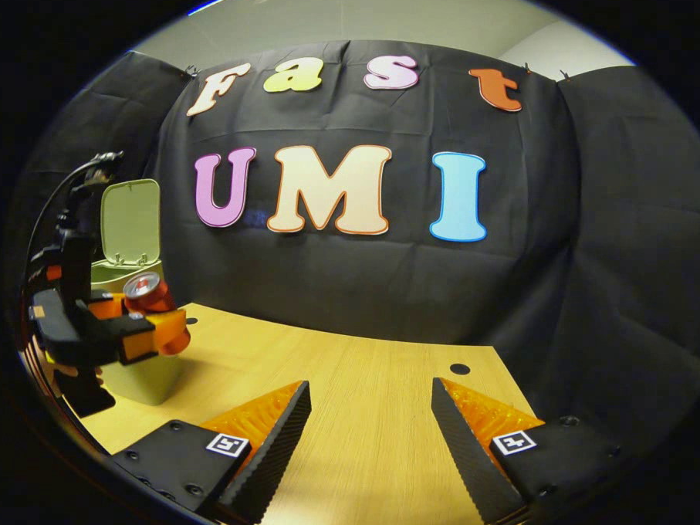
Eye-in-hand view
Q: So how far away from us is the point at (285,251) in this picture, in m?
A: Roughly 0.713 m.
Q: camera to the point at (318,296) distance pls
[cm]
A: Roughly 71.5 cm.
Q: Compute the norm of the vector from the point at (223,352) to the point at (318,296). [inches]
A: Roughly 13.0 in.
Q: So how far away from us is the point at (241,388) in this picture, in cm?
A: Roughly 39.9 cm.
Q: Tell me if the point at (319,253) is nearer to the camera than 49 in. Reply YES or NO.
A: YES.
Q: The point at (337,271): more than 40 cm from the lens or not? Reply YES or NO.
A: YES.
